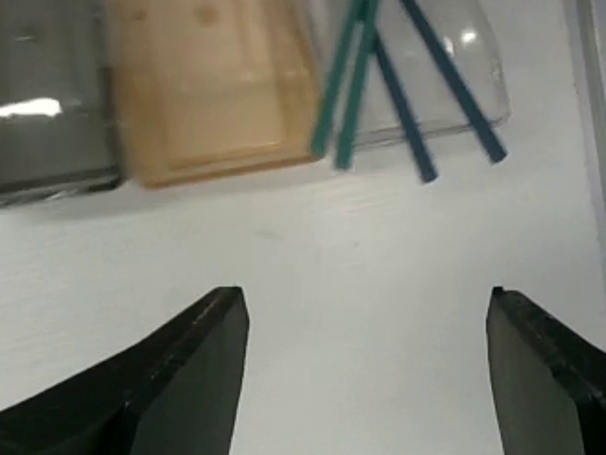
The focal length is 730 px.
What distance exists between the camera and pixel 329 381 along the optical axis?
1.281ft

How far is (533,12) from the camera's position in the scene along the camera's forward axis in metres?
0.389

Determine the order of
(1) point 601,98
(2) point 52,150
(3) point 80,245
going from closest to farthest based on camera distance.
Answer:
1. (2) point 52,150
2. (3) point 80,245
3. (1) point 601,98

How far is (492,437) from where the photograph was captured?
1.312ft

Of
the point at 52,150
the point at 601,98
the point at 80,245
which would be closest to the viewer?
the point at 52,150

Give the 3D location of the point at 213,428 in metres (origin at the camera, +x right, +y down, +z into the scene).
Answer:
(-0.015, 0.033, 0.124)

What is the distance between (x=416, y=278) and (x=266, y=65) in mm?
138

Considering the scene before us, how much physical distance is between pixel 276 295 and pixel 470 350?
4.36 inches

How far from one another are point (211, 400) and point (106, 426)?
43 mm

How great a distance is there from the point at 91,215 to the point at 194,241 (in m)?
0.053

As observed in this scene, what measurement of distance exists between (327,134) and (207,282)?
0.099 metres

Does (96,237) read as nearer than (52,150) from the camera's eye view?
No

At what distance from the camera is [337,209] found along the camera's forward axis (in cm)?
38.6

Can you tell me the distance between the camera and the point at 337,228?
1.269 feet

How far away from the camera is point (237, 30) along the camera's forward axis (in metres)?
0.377

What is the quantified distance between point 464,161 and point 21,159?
0.220 m

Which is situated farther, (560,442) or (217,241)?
(217,241)

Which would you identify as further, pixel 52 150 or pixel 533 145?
pixel 533 145

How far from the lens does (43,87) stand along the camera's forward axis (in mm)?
344

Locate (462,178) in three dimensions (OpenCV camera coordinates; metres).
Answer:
(0.087, -0.027, 0.391)

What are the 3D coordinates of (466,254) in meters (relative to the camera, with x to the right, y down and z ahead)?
(0.090, 0.015, 0.393)

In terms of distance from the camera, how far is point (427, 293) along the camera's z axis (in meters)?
0.392

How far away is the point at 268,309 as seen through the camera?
1.265ft
